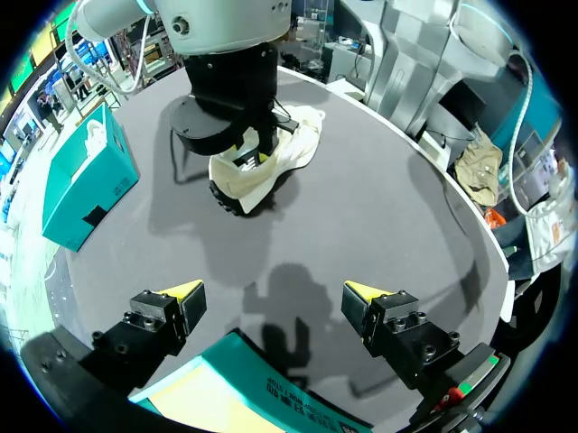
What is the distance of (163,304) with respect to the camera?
62 mm

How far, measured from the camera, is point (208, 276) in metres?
0.289

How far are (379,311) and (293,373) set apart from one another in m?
0.266

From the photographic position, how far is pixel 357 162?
0.391 m

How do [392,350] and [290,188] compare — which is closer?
[392,350]

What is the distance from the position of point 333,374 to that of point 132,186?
575 mm

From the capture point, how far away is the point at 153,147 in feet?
1.335

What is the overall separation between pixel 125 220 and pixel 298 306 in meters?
0.401

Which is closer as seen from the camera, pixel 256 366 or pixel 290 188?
pixel 256 366

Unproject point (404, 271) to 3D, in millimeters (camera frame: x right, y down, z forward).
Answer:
(226, 105, 295)

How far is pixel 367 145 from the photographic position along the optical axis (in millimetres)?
416

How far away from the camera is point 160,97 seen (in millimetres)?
524

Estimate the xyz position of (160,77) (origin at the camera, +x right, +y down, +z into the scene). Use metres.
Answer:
(-2.178, -2.468, 2.169)

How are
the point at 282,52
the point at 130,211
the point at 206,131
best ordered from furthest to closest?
the point at 282,52 → the point at 130,211 → the point at 206,131

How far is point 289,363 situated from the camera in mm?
236

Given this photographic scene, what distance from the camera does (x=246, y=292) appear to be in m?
0.282

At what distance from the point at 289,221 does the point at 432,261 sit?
314mm

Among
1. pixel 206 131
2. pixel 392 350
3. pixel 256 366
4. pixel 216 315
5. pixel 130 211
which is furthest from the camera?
pixel 130 211

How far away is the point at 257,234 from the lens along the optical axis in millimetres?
321

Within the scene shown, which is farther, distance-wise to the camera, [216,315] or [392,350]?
[216,315]

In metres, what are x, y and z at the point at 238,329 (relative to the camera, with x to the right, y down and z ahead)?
(-0.070, 0.179, 0.257)

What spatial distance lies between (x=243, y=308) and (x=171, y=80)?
36.79 inches

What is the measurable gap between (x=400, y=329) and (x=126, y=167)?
49.9 centimetres
